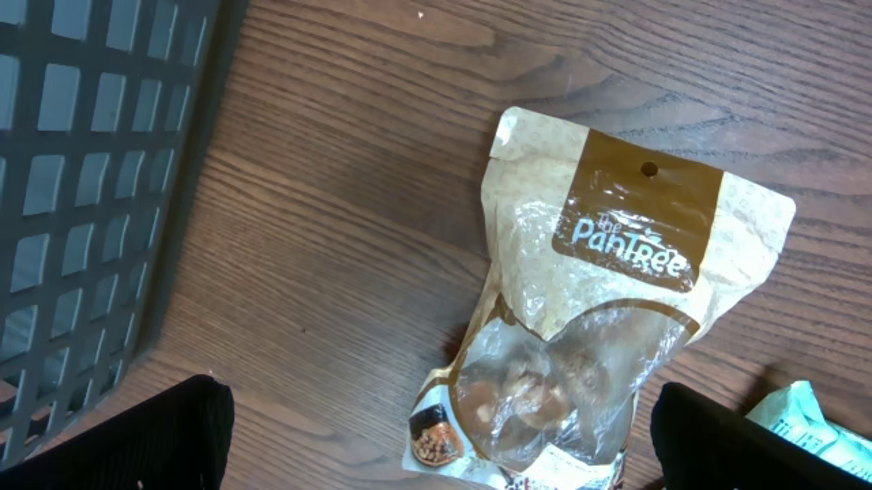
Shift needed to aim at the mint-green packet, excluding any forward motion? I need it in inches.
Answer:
For a straight-on approach to the mint-green packet, shift the end effector 7.1 inches to the right and 4.1 inches down.
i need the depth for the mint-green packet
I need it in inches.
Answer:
The estimated depth of the mint-green packet from the camera is 8.8 inches.
